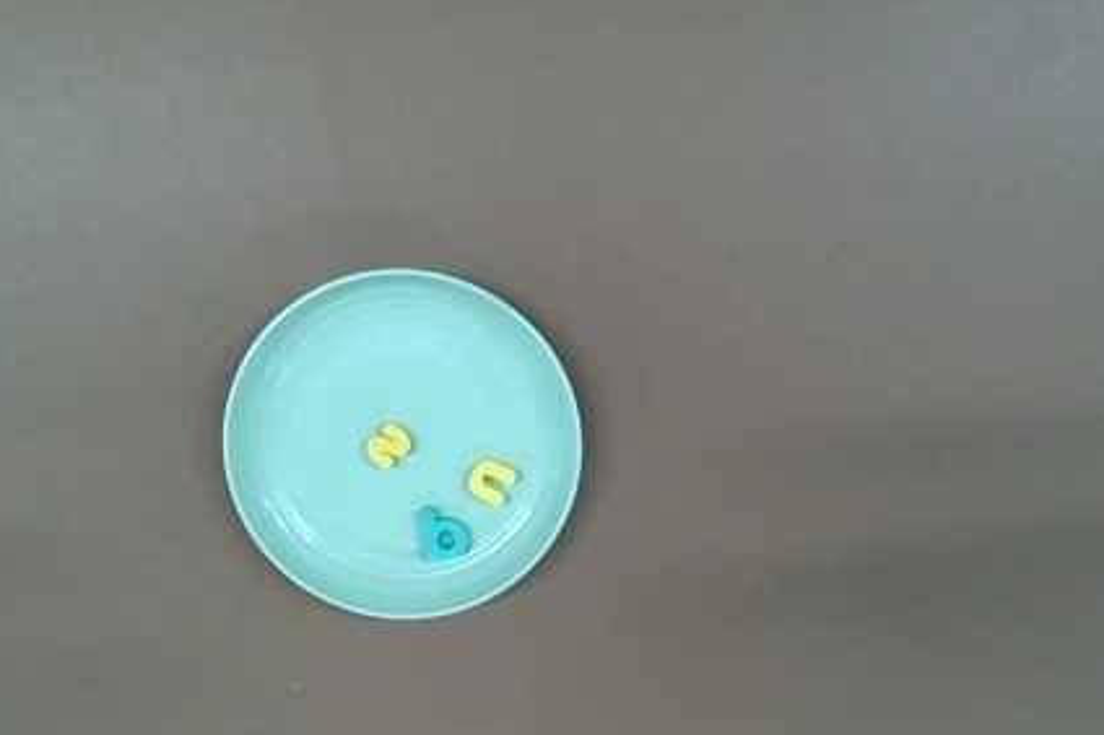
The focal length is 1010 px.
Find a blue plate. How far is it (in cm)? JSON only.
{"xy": [377, 515], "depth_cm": 58.7}
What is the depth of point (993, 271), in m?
0.566
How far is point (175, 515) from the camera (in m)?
0.593
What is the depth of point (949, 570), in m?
0.602
